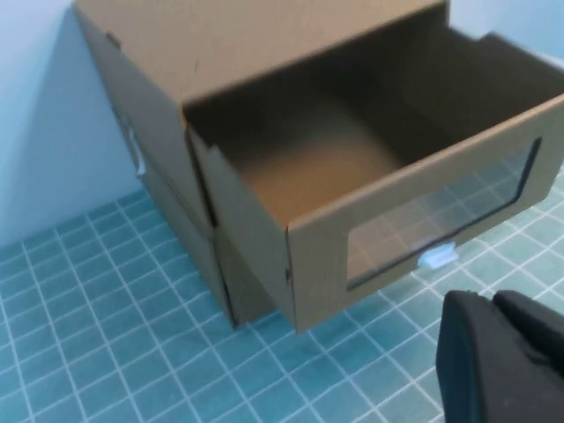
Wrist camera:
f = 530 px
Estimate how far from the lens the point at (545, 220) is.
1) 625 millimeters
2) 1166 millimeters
1)
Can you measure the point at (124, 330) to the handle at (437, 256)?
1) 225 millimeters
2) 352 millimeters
2)
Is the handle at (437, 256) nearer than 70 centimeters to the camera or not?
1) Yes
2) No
1)
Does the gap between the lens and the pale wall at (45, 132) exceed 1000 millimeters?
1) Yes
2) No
2)
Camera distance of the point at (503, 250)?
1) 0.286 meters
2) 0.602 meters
2)
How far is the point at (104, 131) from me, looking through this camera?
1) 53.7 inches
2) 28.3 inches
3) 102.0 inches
2)
